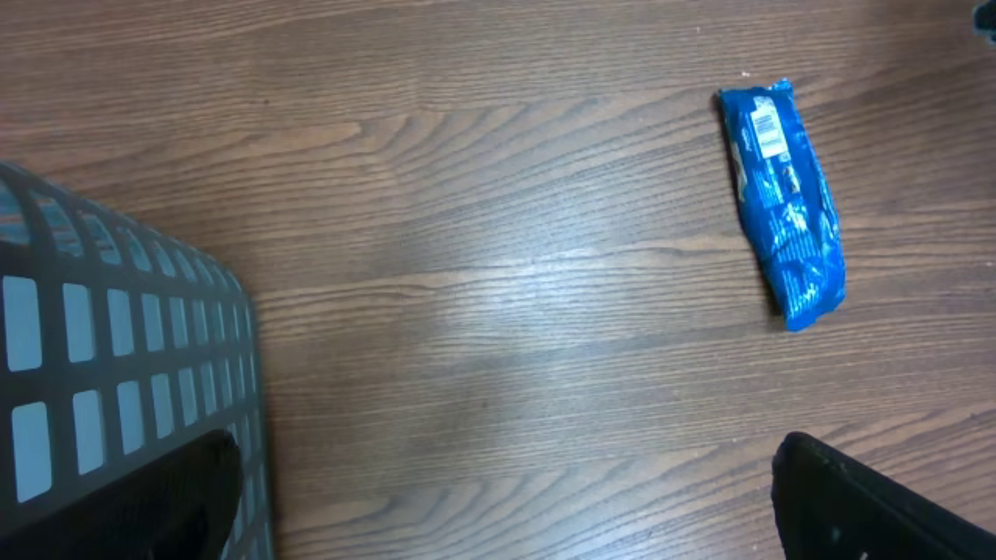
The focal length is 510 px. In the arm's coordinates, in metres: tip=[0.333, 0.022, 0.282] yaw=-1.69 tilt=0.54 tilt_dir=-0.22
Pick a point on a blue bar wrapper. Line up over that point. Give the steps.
Blue bar wrapper: pixel (789, 220)
Spot straight below the gripper: (474, 356)
Gap right in the image ≈ 0.233 m
Gap up in the image ≈ 0.104 m
Image right, in the arm's axes = (cos(yaw), sin(yaw)) = (cos(-1.69), sin(-1.69)) = (-0.119, -0.993)
Image up, in the arm's axes = (-sin(yaw), cos(yaw)) = (0.993, -0.119)
Move = gap right · image right + gap up · image up = 0.233 · (-0.119, -0.993) + 0.104 · (0.993, -0.119) = (0.076, -0.244) m
Target = tip + move = (0.333, 0.022) + (0.076, -0.244) = (0.409, -0.222) m
Distance to move = √(0.076² + (-0.244)²) = 0.256 m
Lined up already (within 0.02 m)? 0.256 ≥ 0.02, so no
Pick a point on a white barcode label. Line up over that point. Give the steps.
White barcode label: pixel (766, 122)
Spot straight below the gripper: (474, 356)
Gap right in the image ≈ 0.219 m
Gap up in the image ≈ 0.180 m
Image right, in the arm's axes = (cos(yaw), sin(yaw)) = (cos(-1.69), sin(-1.69)) = (-0.119, -0.993)
Image up, in the arm's axes = (-sin(yaw), cos(yaw)) = (0.993, -0.119)
Move = gap right · image right + gap up · image up = 0.219 · (-0.119, -0.993) + 0.180 · (0.993, -0.119) = (0.153, -0.239) m
Target = tip + move = (0.333, 0.022) + (0.153, -0.239) = (0.486, -0.217) m
Distance to move = √(0.153² + (-0.239)²) = 0.284 m
Lined up already (within 0.02 m)? 0.284 ≥ 0.02, so no
